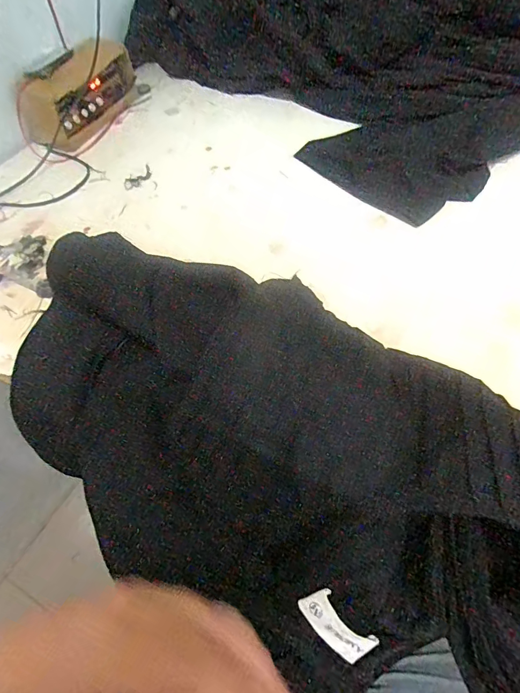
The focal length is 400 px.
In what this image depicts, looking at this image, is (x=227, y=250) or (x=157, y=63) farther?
(x=157, y=63)

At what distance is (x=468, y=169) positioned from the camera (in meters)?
0.530

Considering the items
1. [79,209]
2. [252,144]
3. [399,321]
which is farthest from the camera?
[252,144]

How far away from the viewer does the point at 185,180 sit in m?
0.559

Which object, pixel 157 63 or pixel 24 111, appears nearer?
pixel 24 111

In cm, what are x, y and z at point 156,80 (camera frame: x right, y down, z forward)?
(-18.0, -46.3, 70.2)

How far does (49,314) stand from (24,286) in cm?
6.9

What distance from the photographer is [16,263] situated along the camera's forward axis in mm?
490

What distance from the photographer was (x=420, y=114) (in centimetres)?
54.9

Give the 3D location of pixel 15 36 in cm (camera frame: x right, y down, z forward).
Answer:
(-35.7, -45.4, 59.1)

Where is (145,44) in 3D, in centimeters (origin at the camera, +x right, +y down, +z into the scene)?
(-20.3, -53.6, 71.7)

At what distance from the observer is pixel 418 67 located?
0.558 metres

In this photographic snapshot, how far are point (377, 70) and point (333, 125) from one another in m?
0.096

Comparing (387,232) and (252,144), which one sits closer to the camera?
(387,232)

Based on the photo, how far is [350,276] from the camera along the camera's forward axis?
0.468 m

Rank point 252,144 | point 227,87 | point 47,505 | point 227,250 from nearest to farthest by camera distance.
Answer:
point 227,250, point 252,144, point 227,87, point 47,505

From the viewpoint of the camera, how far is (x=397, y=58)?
57.5cm

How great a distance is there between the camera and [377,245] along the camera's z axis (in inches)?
19.18

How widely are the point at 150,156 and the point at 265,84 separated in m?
0.257

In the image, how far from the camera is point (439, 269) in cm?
46.2

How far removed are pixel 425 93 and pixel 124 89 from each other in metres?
0.463

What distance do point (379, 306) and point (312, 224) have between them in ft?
0.482

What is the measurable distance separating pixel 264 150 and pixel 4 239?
0.374m
